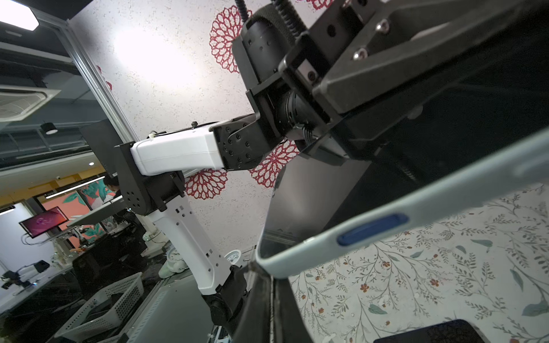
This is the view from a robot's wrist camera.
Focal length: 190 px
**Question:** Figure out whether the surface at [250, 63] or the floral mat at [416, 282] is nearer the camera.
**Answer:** Closer: the surface at [250, 63]

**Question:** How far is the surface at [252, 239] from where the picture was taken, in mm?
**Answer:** It's roughly 773 mm from the lens.

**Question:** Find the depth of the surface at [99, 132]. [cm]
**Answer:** The camera is 73.5 cm from the surface at [99, 132].

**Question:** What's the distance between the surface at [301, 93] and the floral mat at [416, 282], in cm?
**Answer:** approx 44.9 cm

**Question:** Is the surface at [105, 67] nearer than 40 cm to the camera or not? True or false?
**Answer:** false

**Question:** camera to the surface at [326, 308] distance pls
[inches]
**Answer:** Its depth is about 16.4 in.

